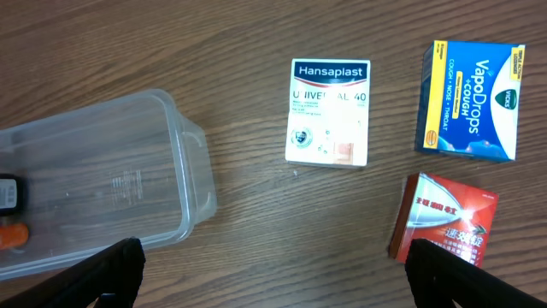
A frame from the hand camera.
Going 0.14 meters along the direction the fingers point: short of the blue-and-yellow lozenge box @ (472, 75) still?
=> Yep
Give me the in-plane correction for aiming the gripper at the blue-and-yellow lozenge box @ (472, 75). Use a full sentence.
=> The offset is 0.195 meters to the right and 0.028 meters up.
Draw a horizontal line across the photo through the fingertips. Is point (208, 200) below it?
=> Nope.
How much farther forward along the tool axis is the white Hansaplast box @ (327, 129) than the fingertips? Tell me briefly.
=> Still 0.189 meters.
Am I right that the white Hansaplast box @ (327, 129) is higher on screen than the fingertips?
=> Yep.
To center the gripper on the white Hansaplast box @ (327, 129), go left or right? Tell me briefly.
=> Right, that's it.
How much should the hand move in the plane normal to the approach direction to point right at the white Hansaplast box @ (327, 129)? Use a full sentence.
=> It's 0.055 meters to the right and 0.022 meters down in the gripper's frame.
